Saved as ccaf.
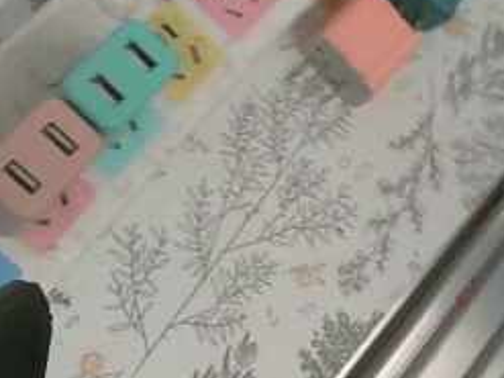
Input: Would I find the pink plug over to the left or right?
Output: right
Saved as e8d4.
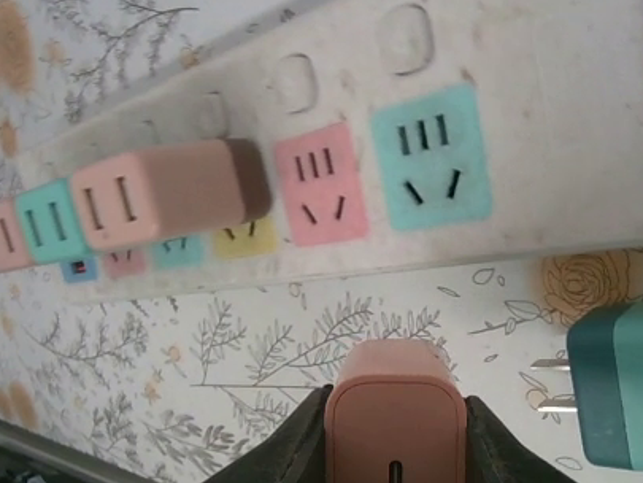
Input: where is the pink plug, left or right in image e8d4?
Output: left
